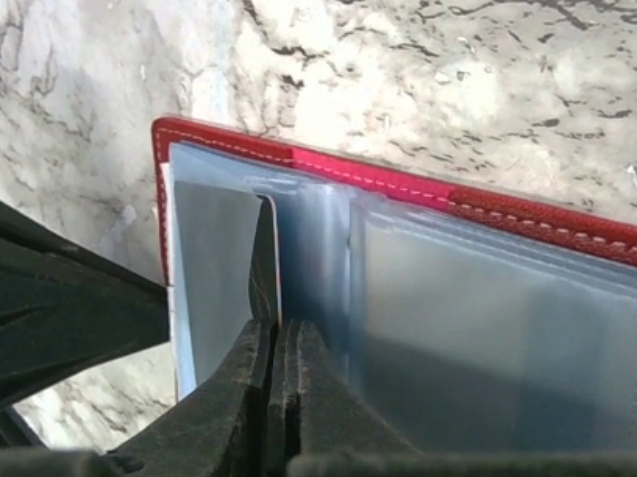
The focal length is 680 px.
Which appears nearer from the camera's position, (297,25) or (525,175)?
(525,175)

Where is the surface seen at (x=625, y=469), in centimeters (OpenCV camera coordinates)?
(1.5, 1.2, 3.3)

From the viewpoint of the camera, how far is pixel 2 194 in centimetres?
30.6

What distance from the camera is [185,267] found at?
184 mm

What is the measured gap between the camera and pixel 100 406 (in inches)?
11.28

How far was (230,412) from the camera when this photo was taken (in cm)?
9.1

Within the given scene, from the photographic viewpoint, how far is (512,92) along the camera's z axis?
0.113 meters

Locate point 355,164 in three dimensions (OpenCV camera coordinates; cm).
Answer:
(0.8, -1.5, 14.1)

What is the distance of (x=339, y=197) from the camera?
0.468 ft

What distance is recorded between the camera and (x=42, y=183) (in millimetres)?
268

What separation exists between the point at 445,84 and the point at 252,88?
55 millimetres

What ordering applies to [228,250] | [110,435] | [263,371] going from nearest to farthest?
[263,371], [228,250], [110,435]

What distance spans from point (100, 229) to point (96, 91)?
0.166ft

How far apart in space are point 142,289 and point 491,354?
116 mm

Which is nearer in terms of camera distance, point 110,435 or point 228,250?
point 228,250

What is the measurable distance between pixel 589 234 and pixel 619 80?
0.024 metres

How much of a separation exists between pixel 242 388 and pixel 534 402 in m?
0.052

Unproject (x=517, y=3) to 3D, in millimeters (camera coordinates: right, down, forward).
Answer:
(32, -37, 108)

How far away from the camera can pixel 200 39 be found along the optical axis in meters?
0.170

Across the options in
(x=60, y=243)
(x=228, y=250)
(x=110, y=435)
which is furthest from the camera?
(x=110, y=435)

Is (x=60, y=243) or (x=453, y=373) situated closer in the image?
(x=453, y=373)

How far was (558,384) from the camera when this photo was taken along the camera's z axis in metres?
0.113

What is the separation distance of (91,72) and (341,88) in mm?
111
